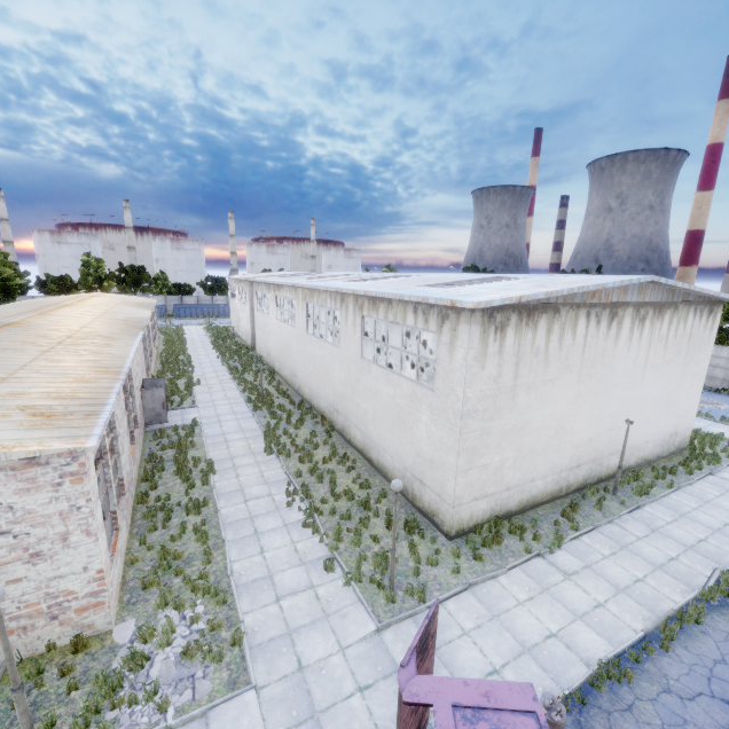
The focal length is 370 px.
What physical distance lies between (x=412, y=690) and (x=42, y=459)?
27.2 ft

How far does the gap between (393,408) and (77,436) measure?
404 inches

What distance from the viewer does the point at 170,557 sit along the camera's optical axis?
1150 centimetres

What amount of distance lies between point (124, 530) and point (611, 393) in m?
18.7

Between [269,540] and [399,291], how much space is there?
9968 mm

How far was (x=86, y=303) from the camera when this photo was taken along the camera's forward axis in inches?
1315

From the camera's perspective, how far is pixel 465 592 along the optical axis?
10.5 metres

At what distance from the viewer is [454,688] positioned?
16.9 ft

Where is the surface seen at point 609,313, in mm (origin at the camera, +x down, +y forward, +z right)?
(-1919, 13837, 9231)

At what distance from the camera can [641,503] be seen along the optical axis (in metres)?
14.7

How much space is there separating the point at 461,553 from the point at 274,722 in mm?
6887

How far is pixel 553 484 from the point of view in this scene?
577 inches

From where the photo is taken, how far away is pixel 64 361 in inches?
549

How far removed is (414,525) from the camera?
13022mm

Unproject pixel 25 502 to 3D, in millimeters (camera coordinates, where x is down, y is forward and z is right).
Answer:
(2930, 7772, -7179)

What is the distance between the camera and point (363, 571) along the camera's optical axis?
11162 mm

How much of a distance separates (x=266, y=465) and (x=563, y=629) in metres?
12.5

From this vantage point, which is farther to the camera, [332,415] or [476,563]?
[332,415]

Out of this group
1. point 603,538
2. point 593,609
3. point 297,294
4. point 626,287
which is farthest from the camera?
point 297,294

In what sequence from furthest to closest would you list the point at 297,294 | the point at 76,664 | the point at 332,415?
the point at 297,294
the point at 332,415
the point at 76,664

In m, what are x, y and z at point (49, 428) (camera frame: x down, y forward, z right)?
(1.47, 8.46, -7.26)

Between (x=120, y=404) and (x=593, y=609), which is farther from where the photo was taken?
(x=120, y=404)

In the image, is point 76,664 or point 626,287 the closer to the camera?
point 76,664
